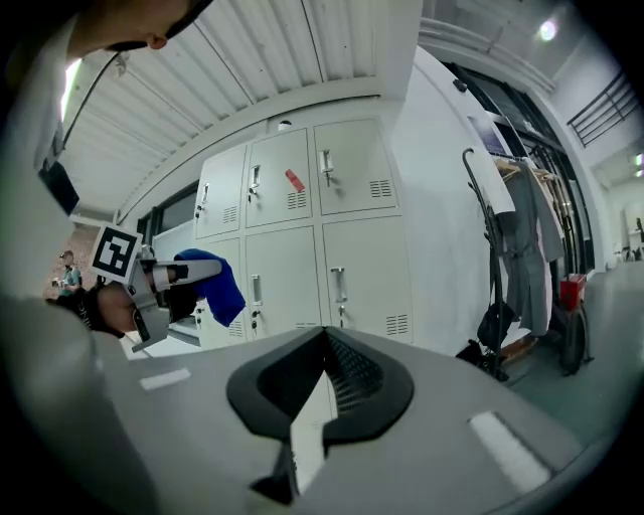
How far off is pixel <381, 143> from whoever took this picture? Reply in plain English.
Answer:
From the lens, pixel <381, 143> is about 48 centimetres away.
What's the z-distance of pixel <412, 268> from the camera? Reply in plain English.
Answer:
The distance between the lens and pixel <412, 268> is 43 centimetres.
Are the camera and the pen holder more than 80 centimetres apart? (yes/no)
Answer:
There isn't a pen holder in this view.
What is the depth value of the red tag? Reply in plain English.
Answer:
The distance between the camera and the red tag comes out to 51 centimetres.
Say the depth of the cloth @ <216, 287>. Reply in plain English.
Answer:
The estimated depth of the cloth @ <216, 287> from the camera is 22 centimetres.
